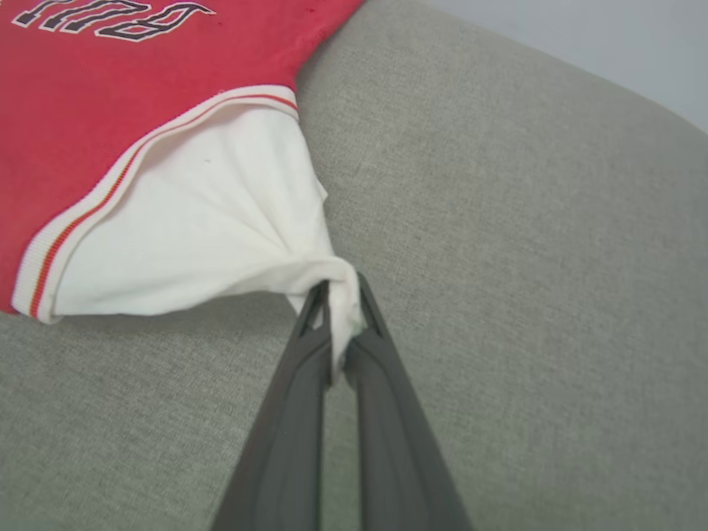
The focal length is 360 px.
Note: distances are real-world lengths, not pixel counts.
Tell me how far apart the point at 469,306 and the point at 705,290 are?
0.175 metres

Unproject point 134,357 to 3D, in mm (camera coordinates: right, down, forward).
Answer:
(-92, 39, 146)

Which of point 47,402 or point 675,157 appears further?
point 675,157

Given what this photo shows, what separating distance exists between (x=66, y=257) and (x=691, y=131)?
49.3cm

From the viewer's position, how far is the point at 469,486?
0.151m

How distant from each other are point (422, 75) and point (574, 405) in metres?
0.227

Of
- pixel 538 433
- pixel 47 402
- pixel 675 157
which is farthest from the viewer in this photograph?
pixel 675 157

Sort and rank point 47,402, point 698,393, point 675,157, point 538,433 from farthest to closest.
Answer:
point 675,157 → point 698,393 → point 538,433 → point 47,402

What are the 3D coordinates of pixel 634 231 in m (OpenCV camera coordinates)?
(0.182, -0.022, 0.237)

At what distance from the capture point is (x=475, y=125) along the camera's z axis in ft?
0.804

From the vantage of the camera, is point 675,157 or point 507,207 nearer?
point 507,207

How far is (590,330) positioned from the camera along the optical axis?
7.68 inches

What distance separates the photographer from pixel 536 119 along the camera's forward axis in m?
0.265

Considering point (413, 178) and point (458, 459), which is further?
point (413, 178)

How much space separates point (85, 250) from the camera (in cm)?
13.8

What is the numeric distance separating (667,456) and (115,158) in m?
0.305

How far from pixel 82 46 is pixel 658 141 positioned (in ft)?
1.382

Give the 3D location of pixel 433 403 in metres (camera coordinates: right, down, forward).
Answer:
(0.035, 0.061, 0.162)

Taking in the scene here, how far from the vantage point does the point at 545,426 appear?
0.553ft

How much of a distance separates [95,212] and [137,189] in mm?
20

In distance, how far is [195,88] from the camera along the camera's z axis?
7.46 inches

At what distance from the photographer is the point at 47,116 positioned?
16.7 cm

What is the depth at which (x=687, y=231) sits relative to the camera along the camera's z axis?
25.3cm
